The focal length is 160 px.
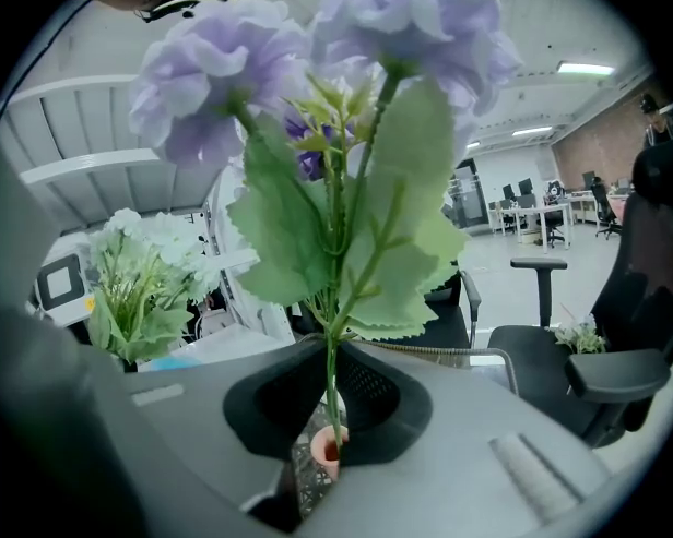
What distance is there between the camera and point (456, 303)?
0.83 meters

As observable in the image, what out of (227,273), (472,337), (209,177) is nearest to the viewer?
(472,337)

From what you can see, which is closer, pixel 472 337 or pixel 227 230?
pixel 472 337

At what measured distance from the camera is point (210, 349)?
69.1cm

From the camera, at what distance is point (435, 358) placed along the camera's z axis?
13.50 inches

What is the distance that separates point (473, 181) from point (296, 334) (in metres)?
5.70

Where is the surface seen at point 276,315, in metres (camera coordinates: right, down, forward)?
(-0.255, 0.204, 0.675)

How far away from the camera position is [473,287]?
59.0cm

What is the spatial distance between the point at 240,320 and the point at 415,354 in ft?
3.56

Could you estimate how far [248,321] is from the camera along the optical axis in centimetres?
95.7

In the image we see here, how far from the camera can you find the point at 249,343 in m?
0.72

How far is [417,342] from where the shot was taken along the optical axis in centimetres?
68.2

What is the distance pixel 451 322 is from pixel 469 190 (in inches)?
198.23

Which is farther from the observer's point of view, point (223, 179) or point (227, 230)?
point (227, 230)

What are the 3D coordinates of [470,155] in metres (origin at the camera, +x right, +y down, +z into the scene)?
(3.790, -3.147, 3.269)

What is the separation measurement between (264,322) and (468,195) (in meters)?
5.57

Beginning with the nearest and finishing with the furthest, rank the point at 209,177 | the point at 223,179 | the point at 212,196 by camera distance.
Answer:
the point at 209,177
the point at 223,179
the point at 212,196

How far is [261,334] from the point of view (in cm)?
79.7

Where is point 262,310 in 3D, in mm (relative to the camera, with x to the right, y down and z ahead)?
(-421, 241, 889)

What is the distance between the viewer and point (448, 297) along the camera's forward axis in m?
0.84

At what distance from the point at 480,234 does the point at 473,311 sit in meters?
4.90

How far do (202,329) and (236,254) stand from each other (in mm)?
783
